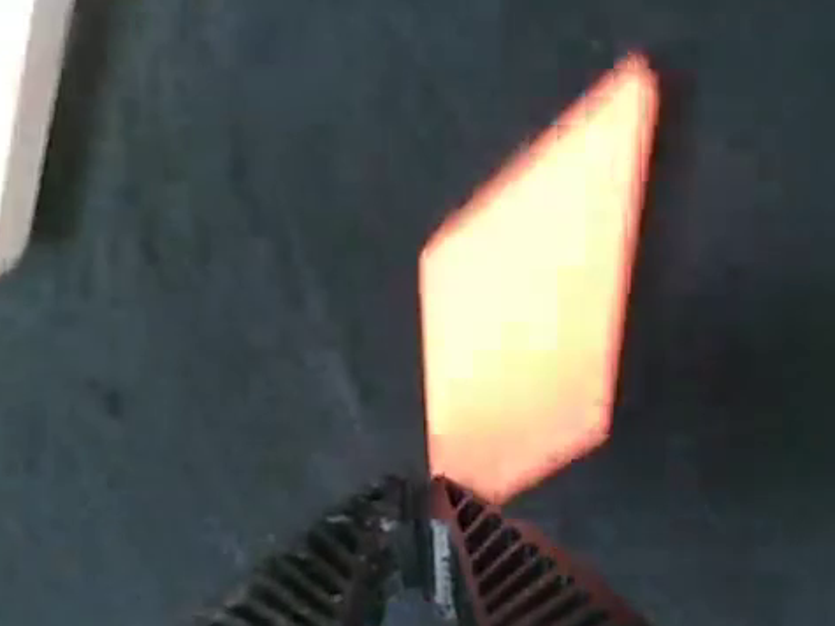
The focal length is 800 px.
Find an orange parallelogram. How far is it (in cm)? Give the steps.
Position in the image: (526, 273)
Opposite edges: (420, 256), (627, 287)
Apparent size = √((627 − 420)² + (287 − 256)²) = 209 px
Real size ≈ 2.9 cm
Depth = focal length × real size / apparent size = 800 × 2.9 / 209 = 11.1 cm
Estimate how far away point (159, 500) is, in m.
0.141
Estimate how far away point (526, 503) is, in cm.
13.4
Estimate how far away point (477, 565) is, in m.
0.112
